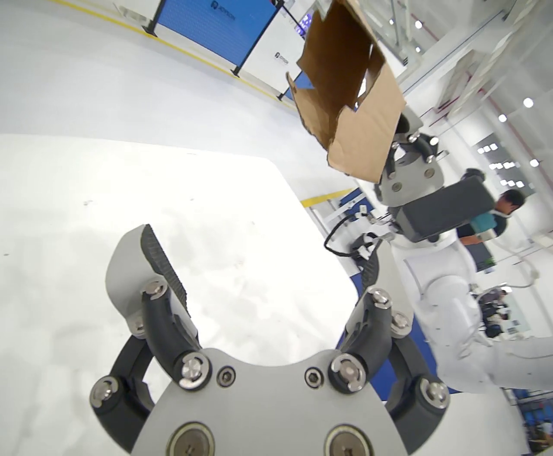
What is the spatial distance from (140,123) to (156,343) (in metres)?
1.80

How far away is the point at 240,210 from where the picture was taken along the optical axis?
0.52m

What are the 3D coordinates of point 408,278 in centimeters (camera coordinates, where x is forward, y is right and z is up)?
(28.9, 20.0, -6.4)

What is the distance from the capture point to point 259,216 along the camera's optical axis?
0.56m

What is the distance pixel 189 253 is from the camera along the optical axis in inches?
14.31

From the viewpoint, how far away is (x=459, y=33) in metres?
3.81

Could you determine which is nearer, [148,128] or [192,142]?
[148,128]

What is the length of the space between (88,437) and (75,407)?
3.2 cm

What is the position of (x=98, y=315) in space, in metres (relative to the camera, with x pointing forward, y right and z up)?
(0.237, -0.204, -0.098)

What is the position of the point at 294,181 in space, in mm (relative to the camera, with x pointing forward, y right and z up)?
(2689, 338, 682)

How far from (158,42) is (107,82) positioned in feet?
4.39

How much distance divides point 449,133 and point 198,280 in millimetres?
7668

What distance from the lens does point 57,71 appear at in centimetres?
114.3

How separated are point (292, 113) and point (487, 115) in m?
5.13

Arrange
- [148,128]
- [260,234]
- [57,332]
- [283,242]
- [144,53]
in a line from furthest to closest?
1. [144,53]
2. [148,128]
3. [283,242]
4. [260,234]
5. [57,332]

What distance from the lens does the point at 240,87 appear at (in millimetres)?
3125

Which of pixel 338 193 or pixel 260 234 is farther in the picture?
pixel 338 193

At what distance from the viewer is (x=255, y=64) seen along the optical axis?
3.24 metres

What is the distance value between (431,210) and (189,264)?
336 mm

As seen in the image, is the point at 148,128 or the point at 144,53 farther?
the point at 144,53

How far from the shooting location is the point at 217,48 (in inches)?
106.60

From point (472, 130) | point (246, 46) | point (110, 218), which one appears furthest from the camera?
point (472, 130)

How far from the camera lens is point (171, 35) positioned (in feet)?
7.67
